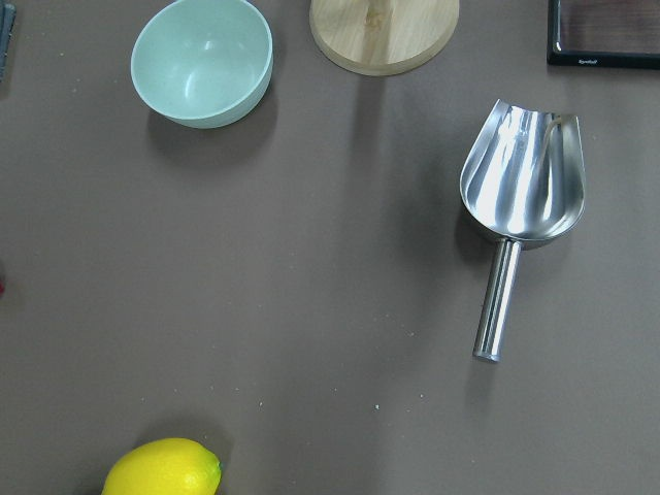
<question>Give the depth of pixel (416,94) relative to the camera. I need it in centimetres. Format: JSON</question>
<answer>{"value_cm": 46.1}</answer>
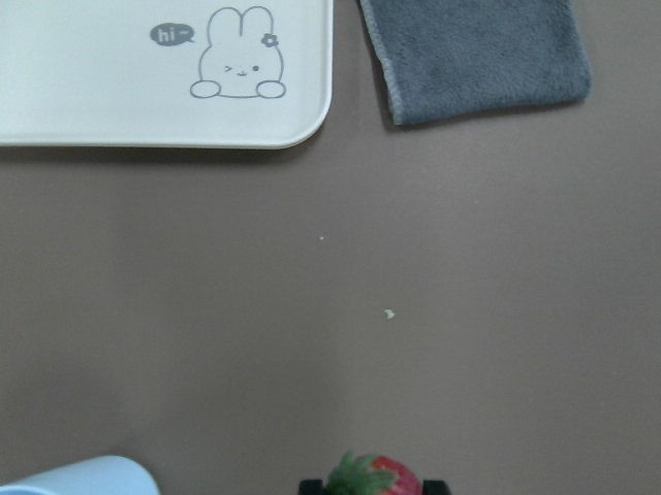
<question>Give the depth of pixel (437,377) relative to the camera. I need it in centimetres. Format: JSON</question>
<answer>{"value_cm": 27.1}</answer>
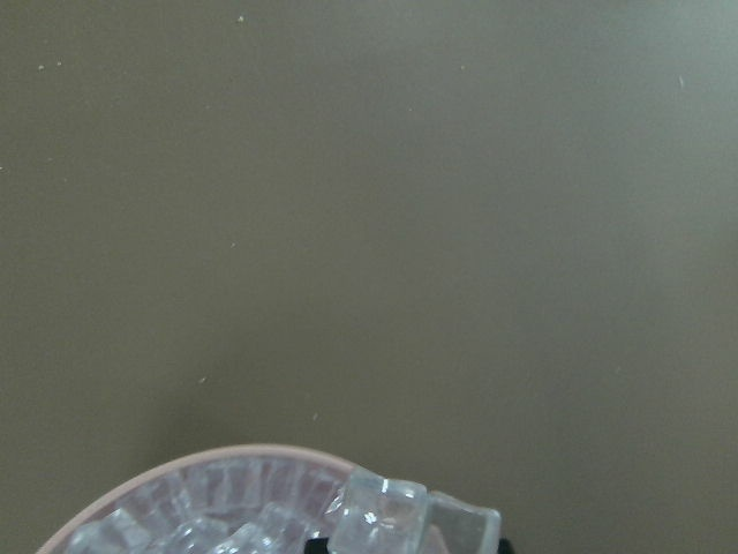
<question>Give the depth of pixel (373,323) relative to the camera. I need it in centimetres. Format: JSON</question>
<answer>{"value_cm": 33.7}</answer>
